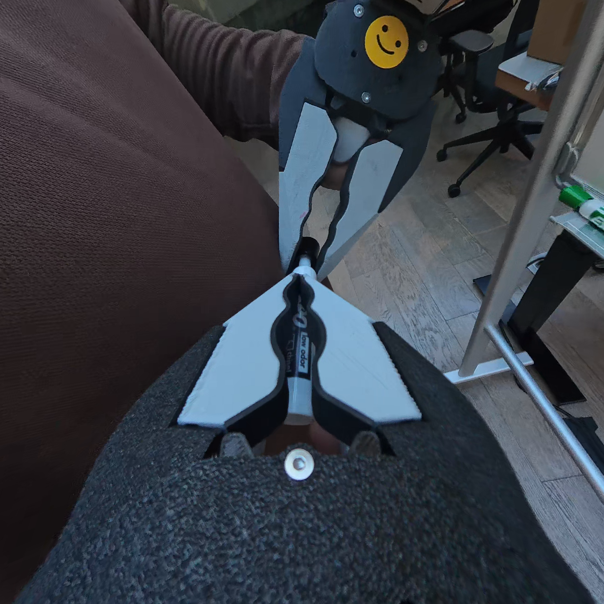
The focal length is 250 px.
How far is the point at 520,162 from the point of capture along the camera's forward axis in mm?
1467

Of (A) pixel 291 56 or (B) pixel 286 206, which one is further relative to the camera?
(A) pixel 291 56

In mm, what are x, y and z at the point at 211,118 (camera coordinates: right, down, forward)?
(-103, -209, 289)

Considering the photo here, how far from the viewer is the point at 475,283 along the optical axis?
1162mm

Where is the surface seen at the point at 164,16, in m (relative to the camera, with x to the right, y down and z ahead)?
(-0.133, -0.277, 0.246)

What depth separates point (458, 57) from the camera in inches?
64.83

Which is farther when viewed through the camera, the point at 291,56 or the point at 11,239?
the point at 291,56

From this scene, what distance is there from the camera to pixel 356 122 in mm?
164

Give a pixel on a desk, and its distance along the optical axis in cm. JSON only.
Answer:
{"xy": [522, 78], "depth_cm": 52.7}

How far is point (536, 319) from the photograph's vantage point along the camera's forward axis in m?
0.861

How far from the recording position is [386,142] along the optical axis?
15.5cm

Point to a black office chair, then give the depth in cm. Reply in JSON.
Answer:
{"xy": [483, 108], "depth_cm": 118.0}

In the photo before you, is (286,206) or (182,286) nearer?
(182,286)

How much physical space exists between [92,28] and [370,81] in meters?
0.155

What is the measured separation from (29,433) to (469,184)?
1958mm

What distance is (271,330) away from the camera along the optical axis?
9.3 centimetres

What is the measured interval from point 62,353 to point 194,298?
0.058 meters

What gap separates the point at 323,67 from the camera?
0.142m

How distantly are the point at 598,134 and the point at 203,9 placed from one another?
4.222 m
